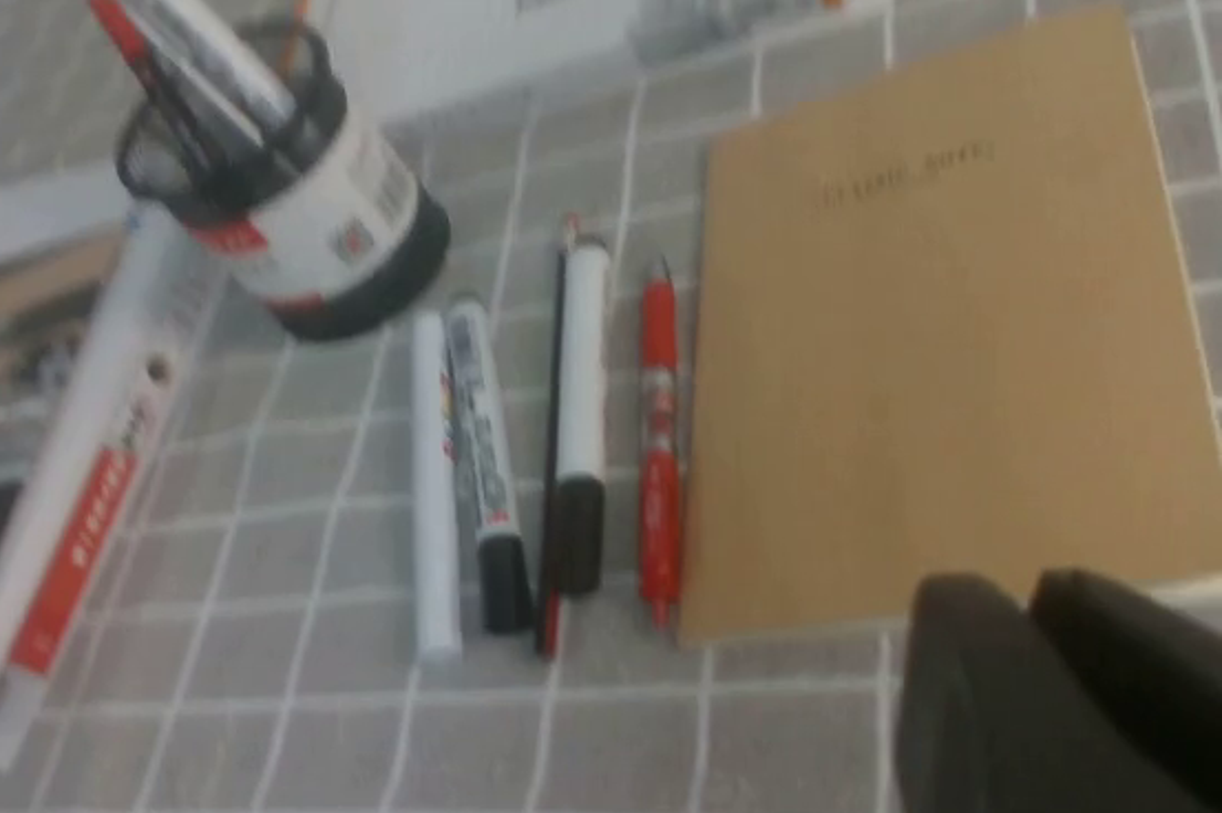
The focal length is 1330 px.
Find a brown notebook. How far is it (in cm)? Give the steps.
Pixel: (935, 312)
Endpoints: (695, 351), (1186, 287)
Size in pixels = sqrt((1186 - 695)^2 + (351 - 287)^2) = 495 px
Real size: about 13.9 cm
Depth = focal length * real size / size in pixels = 1330 * 13.9 / 495 = 37.3 cm
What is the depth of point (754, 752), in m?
0.35
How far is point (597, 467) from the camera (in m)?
0.42
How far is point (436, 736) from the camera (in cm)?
40.0
